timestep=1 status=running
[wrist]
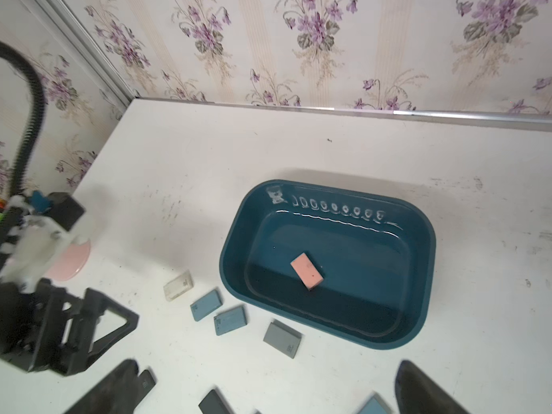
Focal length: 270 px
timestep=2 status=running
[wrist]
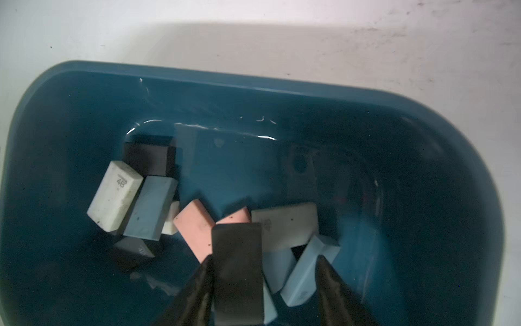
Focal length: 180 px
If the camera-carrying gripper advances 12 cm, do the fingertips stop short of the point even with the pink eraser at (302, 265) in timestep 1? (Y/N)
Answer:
Y
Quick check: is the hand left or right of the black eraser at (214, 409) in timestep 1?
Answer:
right
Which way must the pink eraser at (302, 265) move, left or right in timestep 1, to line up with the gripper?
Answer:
left
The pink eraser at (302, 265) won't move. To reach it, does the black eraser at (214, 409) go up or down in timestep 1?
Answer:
up
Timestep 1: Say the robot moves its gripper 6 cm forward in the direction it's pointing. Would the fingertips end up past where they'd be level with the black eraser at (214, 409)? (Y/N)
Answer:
N
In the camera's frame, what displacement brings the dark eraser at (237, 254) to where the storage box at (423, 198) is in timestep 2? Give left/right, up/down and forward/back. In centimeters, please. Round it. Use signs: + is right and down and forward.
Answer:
(+9, -2, +0)
